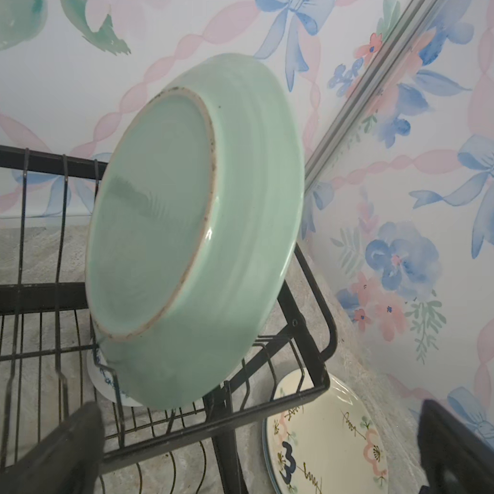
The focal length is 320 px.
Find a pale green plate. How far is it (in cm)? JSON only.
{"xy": [197, 227], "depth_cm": 14.5}
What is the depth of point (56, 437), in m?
0.077
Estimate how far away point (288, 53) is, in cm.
53.0
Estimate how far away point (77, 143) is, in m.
0.461
